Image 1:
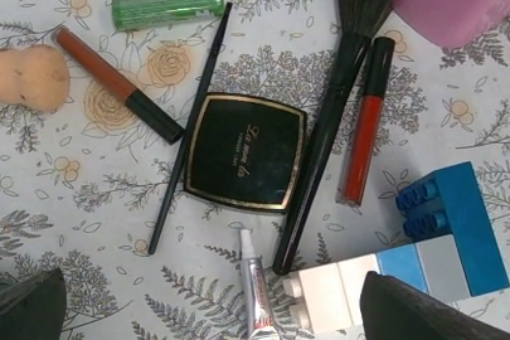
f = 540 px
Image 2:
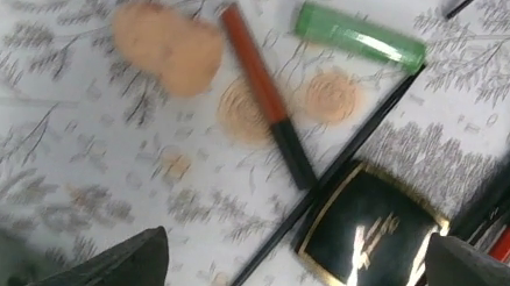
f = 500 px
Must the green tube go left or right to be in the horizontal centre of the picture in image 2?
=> Left.
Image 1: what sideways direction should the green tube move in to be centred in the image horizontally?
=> Right.
